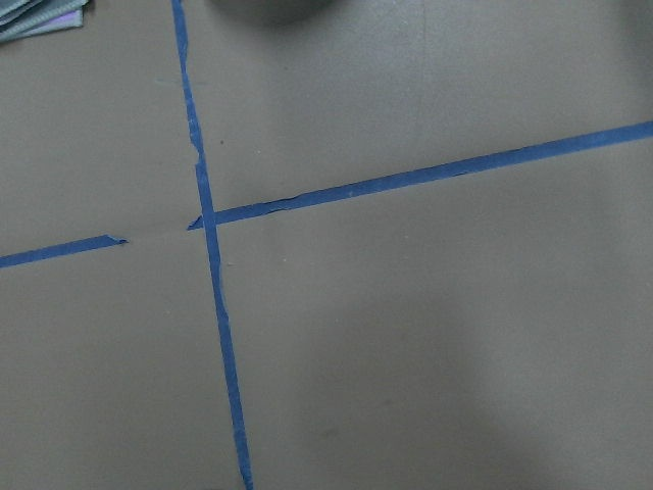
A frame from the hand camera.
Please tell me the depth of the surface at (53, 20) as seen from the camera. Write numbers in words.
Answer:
forty centimetres
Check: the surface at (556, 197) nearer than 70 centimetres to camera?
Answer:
yes
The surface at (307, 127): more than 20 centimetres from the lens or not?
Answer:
yes
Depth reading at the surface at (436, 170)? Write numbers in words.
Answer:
thirty-three centimetres
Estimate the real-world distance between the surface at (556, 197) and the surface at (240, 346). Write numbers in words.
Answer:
twenty-five centimetres
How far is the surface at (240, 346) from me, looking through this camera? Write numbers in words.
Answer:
thirty-six centimetres
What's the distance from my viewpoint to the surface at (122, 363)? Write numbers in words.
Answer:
thirty-eight centimetres
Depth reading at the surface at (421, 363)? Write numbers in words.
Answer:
thirty-three centimetres
